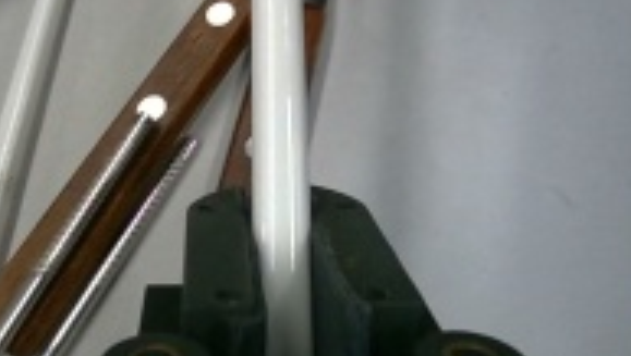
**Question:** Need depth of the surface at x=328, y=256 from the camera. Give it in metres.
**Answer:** about 0.086 meters

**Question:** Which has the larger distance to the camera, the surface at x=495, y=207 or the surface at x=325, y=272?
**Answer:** the surface at x=495, y=207

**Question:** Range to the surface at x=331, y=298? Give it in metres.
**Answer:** about 0.082 meters

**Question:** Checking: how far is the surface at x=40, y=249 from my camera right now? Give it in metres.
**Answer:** about 0.146 meters

